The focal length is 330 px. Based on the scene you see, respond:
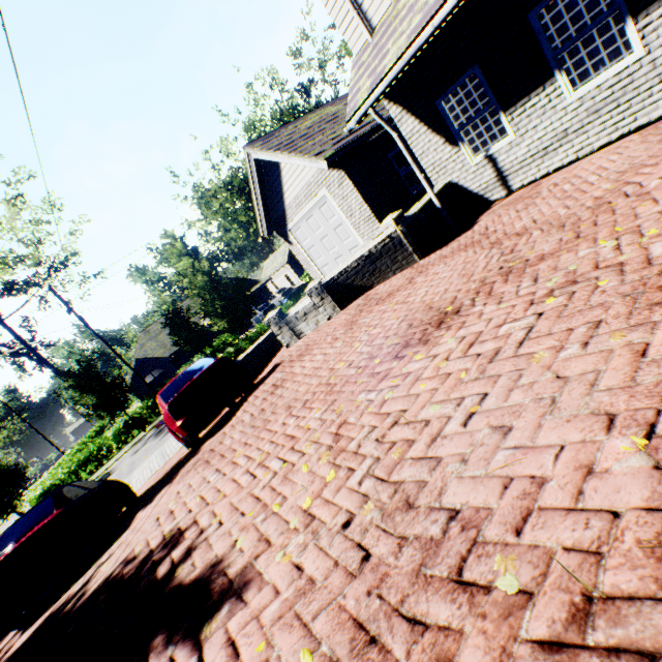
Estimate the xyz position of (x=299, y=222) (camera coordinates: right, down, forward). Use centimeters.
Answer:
(-125, -429, 1315)

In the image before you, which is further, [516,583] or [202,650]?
[202,650]

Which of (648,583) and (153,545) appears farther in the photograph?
(153,545)

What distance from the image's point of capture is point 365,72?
7105 millimetres

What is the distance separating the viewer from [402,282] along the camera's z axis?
645 cm

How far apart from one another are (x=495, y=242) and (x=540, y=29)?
371 cm

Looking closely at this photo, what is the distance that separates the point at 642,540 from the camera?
1.29 m

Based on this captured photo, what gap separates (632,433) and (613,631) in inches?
35.3

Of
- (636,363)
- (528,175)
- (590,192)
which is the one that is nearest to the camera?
(636,363)

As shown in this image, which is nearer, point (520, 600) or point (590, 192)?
point (520, 600)

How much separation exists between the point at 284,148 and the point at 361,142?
8.06 ft

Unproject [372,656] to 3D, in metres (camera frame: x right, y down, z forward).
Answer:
(0.19, 1.50, 1.53)

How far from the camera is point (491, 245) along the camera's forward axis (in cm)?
530

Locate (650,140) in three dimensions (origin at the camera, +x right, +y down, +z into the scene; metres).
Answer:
(4.79, -2.87, 4.97)

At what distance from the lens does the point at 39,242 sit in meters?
27.3

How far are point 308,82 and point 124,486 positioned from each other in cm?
4217

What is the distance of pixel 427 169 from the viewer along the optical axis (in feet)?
27.4

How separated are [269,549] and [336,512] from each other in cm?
67

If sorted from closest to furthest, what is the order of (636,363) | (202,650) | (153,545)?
(636,363), (202,650), (153,545)

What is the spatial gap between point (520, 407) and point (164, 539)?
424cm

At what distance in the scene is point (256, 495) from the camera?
342cm

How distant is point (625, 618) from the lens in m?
1.16

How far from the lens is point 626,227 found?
334 cm
